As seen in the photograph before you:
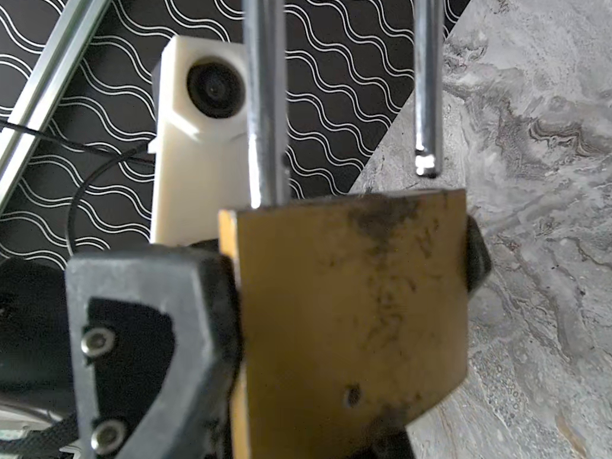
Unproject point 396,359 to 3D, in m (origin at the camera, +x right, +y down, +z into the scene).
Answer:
(0.018, 0.023, 0.076)

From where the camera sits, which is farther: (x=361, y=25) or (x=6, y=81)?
(x=361, y=25)

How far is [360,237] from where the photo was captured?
7.3 centimetres

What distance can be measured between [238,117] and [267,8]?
3.60 inches

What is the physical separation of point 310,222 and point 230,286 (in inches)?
0.62

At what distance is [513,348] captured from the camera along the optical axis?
28.1 cm

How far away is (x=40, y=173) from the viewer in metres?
0.568

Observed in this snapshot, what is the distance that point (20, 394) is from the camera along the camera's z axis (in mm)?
194

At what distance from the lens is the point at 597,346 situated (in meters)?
0.231

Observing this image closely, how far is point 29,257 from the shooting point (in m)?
0.610

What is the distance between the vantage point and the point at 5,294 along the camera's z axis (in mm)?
199

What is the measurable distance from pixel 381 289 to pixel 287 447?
0.029 meters

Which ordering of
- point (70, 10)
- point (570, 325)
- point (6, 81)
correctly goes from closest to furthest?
point (570, 325), point (70, 10), point (6, 81)

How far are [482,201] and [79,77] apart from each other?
49.7 cm

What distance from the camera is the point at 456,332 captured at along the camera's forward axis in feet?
0.278

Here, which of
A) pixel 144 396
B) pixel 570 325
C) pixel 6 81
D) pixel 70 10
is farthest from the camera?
pixel 6 81

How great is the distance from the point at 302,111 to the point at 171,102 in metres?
0.478

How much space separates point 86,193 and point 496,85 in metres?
0.542

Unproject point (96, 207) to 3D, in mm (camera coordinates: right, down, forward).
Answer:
(-279, -31, 600)

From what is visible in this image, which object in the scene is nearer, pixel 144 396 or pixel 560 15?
pixel 144 396

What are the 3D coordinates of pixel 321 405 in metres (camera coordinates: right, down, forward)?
(0.003, 0.028, 0.070)

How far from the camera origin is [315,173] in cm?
65.2

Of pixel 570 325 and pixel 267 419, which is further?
pixel 570 325
